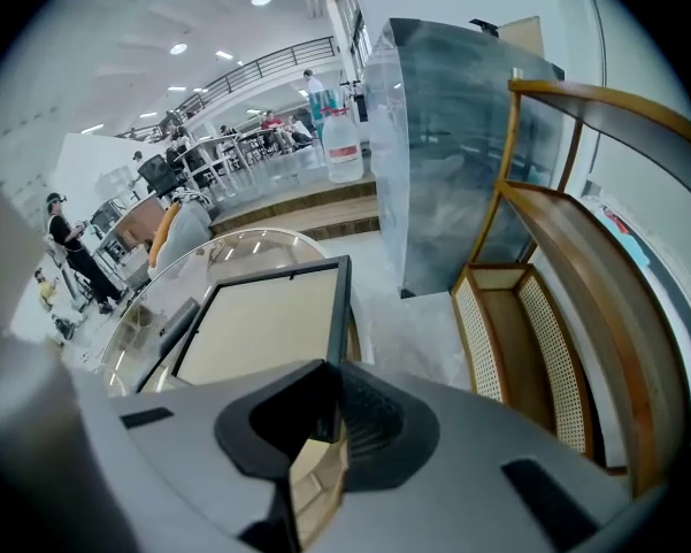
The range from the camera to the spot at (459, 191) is 37.8 cm.
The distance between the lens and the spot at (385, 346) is 57.8 cm.
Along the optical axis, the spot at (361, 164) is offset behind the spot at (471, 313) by 72.6 cm.
